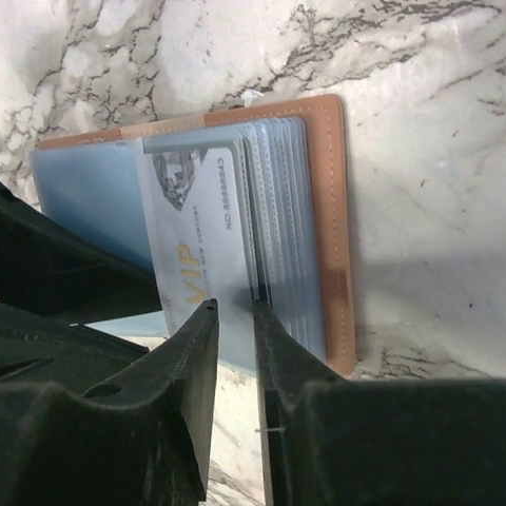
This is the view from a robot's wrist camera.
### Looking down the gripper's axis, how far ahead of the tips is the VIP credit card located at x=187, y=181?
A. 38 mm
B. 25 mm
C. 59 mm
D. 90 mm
A.

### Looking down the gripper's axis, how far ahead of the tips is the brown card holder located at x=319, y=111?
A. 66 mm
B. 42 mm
B.

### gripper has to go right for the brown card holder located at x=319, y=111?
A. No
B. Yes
B.

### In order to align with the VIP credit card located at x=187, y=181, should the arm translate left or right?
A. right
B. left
B.

